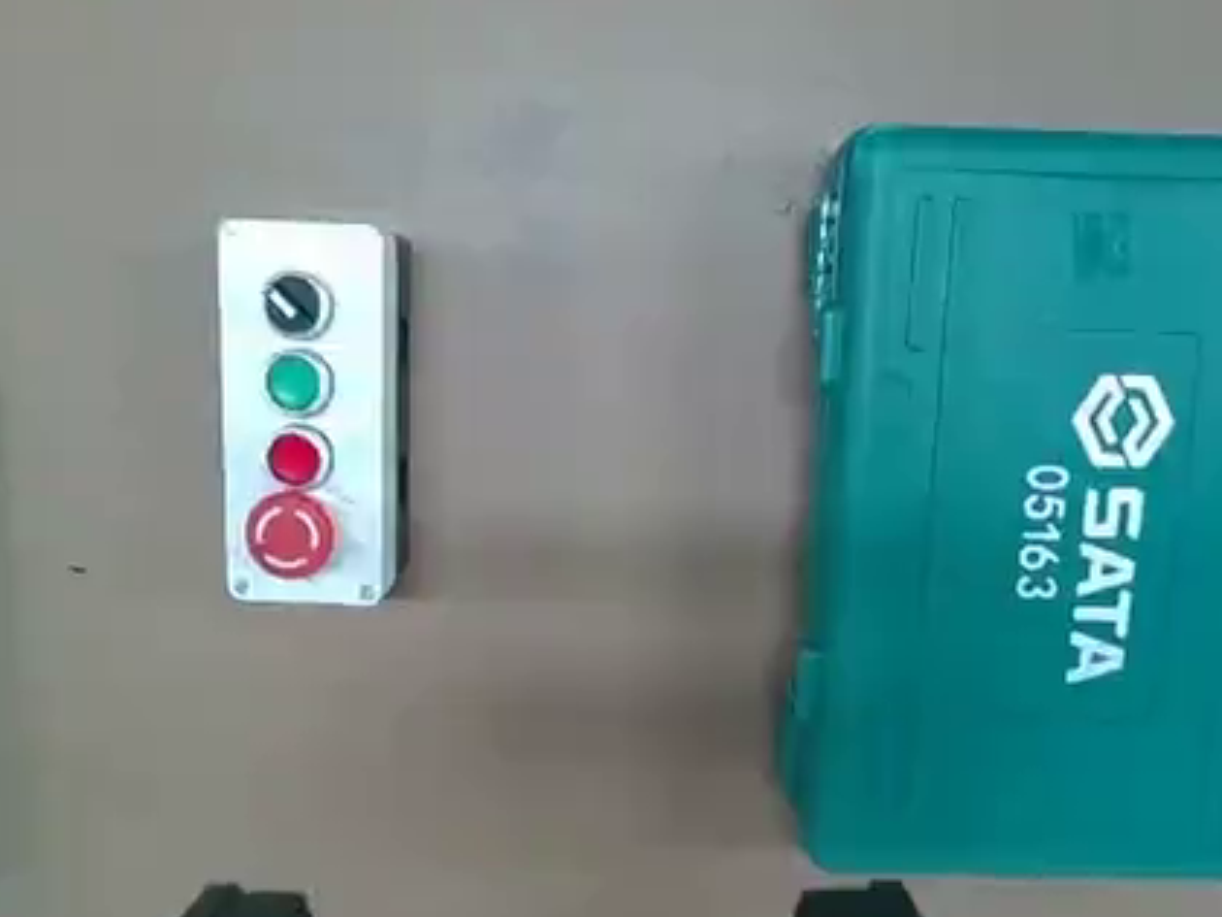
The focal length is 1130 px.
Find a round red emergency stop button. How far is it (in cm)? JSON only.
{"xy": [295, 534], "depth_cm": 49.1}
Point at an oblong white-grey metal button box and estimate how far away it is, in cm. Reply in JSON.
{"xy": [248, 400], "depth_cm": 49.5}
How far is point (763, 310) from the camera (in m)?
0.553
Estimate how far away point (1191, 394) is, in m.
0.497
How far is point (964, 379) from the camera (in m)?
0.494
